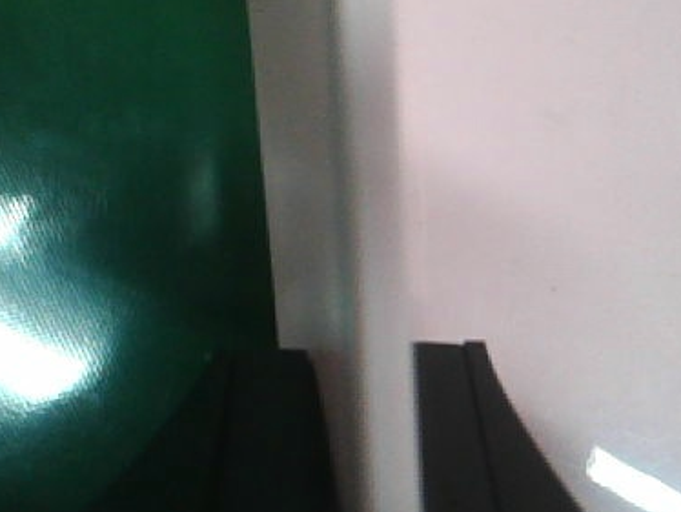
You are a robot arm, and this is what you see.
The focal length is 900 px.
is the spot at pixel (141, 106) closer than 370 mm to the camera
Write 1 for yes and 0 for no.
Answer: 1
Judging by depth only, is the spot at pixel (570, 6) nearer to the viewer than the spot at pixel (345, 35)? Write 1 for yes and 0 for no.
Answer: 0
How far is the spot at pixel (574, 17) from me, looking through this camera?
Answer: 180 mm.
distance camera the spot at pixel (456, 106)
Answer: I'd estimate 181 mm.
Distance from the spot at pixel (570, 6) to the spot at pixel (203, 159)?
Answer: They're about 84 mm apart.
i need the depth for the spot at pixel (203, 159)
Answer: It's 194 mm away.
